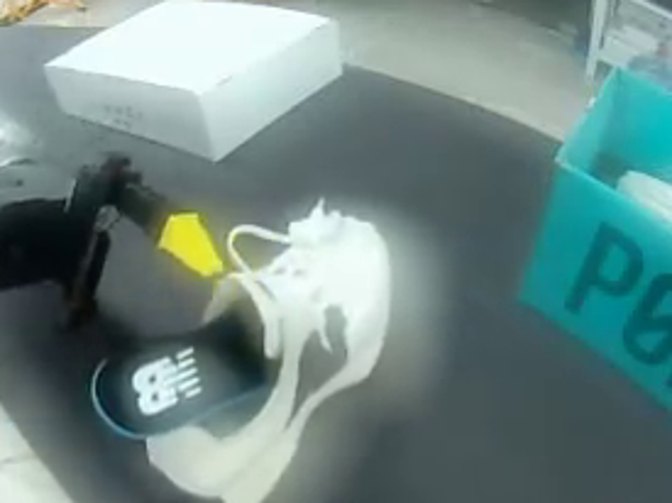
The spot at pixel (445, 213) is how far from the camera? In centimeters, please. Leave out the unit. 56.1
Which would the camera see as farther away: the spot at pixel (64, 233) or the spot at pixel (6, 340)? spot at pixel (6, 340)
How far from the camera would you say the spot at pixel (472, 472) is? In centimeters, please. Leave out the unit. 36.3
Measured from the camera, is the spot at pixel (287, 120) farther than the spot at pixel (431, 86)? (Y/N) N
